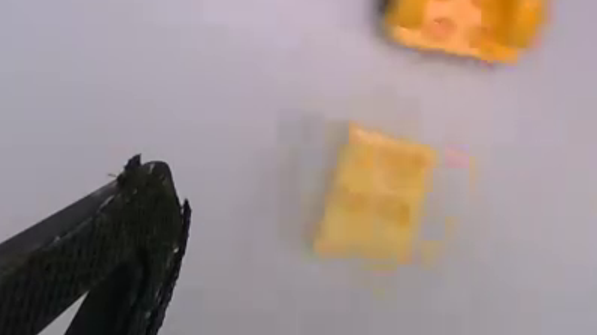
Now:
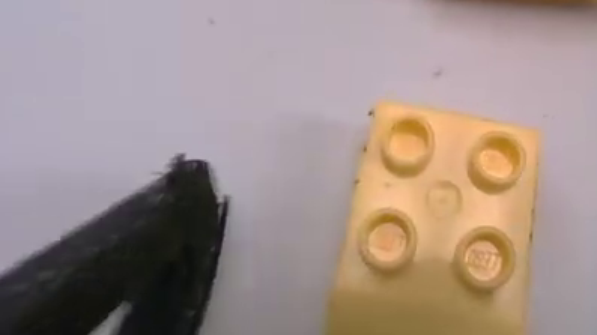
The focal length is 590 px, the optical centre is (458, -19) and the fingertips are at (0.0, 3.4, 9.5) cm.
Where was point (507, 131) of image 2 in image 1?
[416, 152]
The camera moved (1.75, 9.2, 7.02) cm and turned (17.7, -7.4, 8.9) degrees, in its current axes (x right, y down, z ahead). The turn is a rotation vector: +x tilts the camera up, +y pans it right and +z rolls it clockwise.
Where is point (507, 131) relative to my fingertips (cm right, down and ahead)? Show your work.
In image 1: (416, 152)
Lens distortion: small
With the camera's turn undone = (416, 152) rotated by (-17.7, 7.4, -8.9) degrees = (539, 376)
Parallax in y = 376 - 131 = 245 px
Pixels from centre = 376 - (-19) = 395 px
Depth = (focal length · move down - pixels from centre · move ahead) / parallax = (590 · 9.2 - 395 · 7.02) / 245 = (5428 - 2772.9) / 245 = 2655.1 / 245 = 10.8 cm
Right of the camera = (x - centre x) · depth / focal length = (507 - 458) · 10.8 / 590 = 0.9 cm
Down from the camera = (y - centre y) · depth / focal length = (131 - (-19)) · 10.8 / 590 = 2.7 cm
From the fingertips = (right, down, depth) - fingertips = (0.9, 2.7, 10.8) - (0.0, 3.4, 9.5) = (0.9, -0.7, 1.3) cm
Would closing now pinch that exact spot? no
